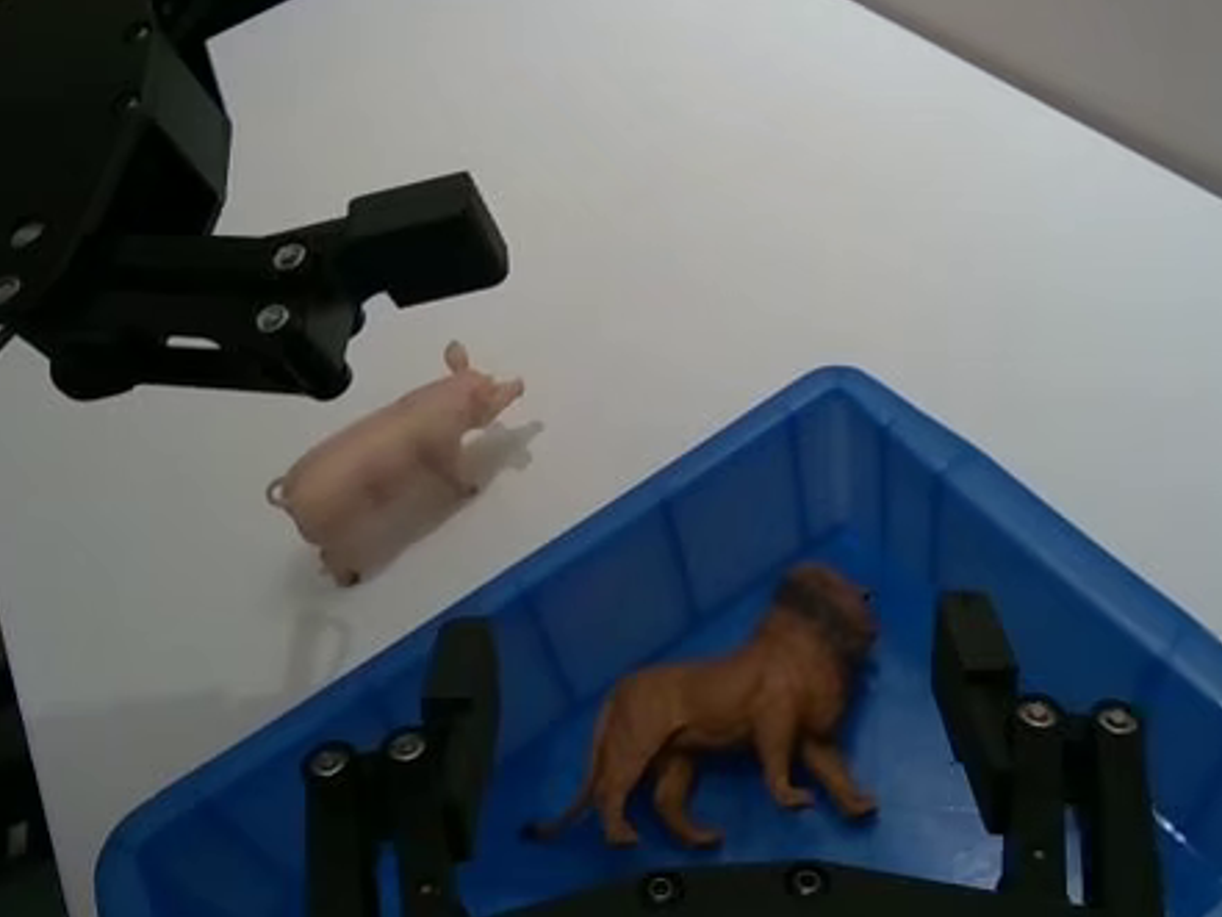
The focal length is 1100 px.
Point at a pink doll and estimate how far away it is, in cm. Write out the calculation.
Pixel: (397, 477)
Endpoints: (304, 536), (515, 379)
Apparent size = √((515 − 304)² + (536 − 379)²) = 263 px
Actual size ≈ 9.3 cm
Distance = focal length × actual size / apparent size = 1100 × 9.3 / 263 = 38.9 cm
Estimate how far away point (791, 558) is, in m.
0.368
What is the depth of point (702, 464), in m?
0.317
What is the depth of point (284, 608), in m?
0.390
